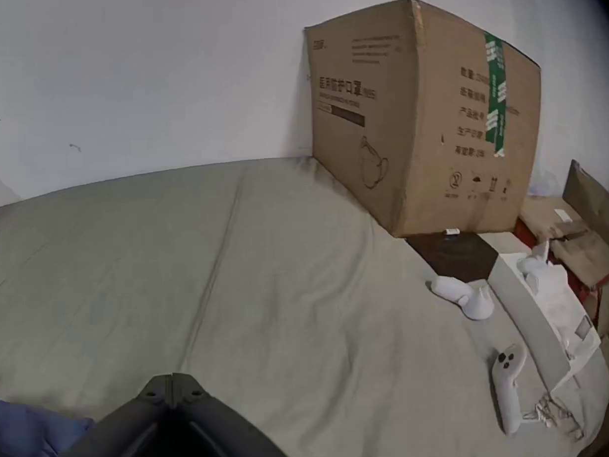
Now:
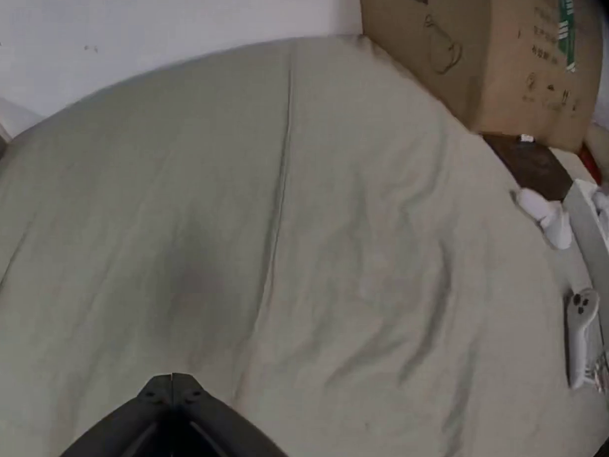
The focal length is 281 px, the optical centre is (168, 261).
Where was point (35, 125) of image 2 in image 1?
[12, 204]
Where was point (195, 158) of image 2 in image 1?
[142, 261]
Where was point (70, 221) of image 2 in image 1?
[27, 298]
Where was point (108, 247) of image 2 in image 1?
[56, 325]
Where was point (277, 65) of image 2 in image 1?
[229, 184]
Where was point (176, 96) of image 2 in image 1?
[138, 204]
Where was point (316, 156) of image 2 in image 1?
[243, 266]
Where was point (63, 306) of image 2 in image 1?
[8, 369]
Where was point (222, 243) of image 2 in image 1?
[151, 333]
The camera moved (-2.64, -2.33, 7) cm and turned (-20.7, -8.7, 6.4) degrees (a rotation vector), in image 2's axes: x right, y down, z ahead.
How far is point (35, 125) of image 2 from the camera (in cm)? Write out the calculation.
Same point in image 1: (12, 204)
Lens distortion: too large to triangulate
Estimated depth ≈ 104.0 cm
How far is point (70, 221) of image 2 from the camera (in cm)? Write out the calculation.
Same point in image 1: (27, 298)
Lens distortion: too large to triangulate
Estimated depth ≈ 51.2 cm
